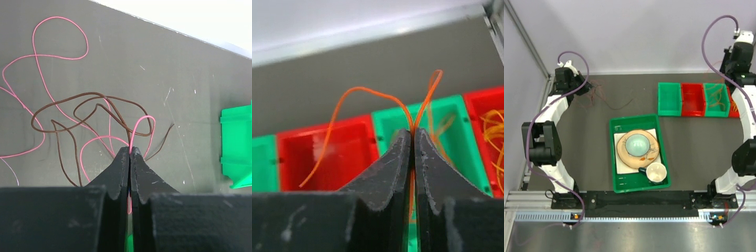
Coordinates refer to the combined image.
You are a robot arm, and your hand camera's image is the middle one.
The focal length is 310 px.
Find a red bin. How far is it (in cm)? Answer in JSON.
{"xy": [339, 146], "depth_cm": 45.5}
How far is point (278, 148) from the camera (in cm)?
37.5
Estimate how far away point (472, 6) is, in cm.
57.6
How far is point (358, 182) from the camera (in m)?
0.084
